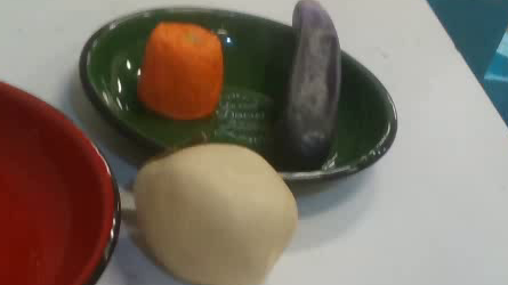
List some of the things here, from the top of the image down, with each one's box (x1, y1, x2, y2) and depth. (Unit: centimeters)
- green oval bowl: [80, 8, 397, 181]; 56.7 cm
- orange toy vegetable: [138, 23, 224, 120]; 46.6 cm

